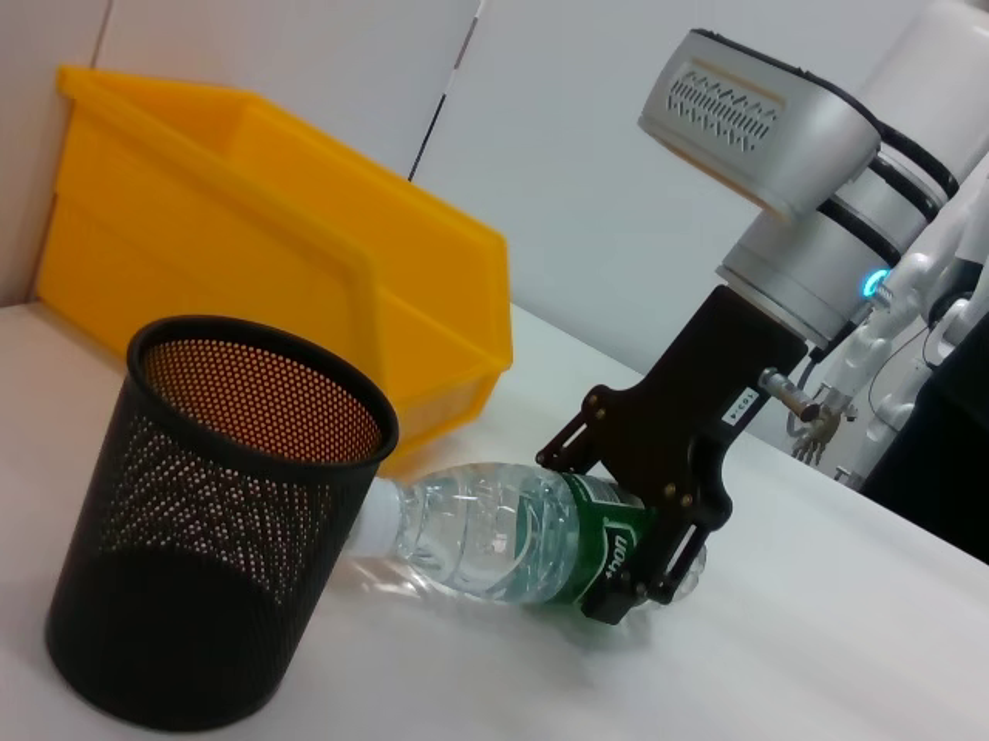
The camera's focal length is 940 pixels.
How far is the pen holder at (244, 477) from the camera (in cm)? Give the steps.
Physical size ~ 7.5 cm
Opposite edges: (89, 491), (333, 564)
Size in pixels = sqrt((333 - 89)**2 + (564 - 491)**2) = 255 px
Distance = focal length * physical size / size in pixels = 940 * 7.5 / 255 = 27.6 cm
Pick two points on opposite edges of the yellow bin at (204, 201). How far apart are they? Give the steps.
Physical size ~ 23.9 cm
Opposite edges: (58, 181), (509, 334)
Size in pixels = sqrt((509 - 58)**2 + (334 - 181)**2) = 476 px
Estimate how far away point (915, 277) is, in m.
2.211
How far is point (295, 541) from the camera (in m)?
0.277
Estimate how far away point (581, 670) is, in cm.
40.5
